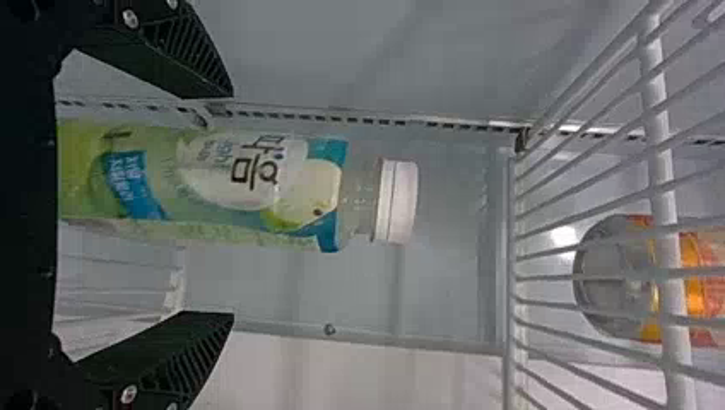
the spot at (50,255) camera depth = 8 centimeters
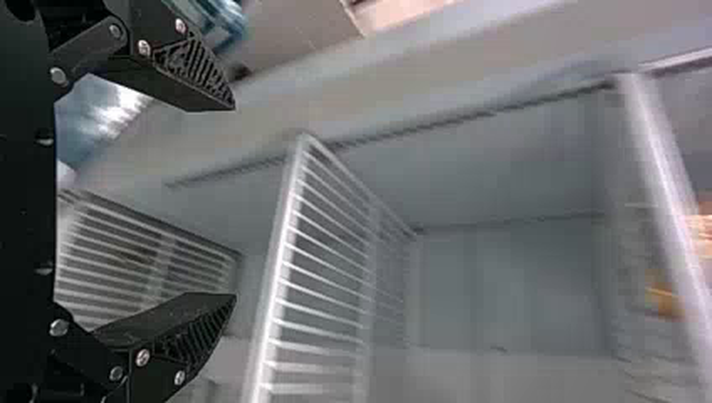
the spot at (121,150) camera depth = 54 centimeters
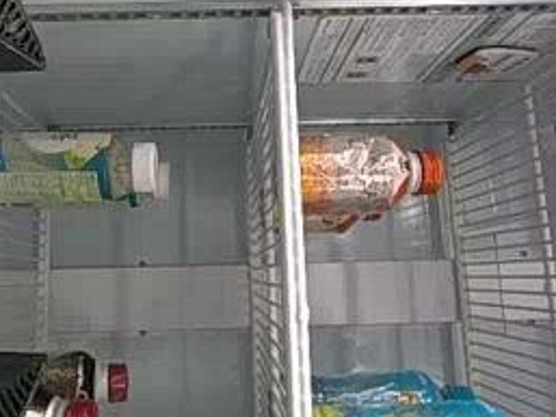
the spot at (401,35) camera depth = 43 centimeters
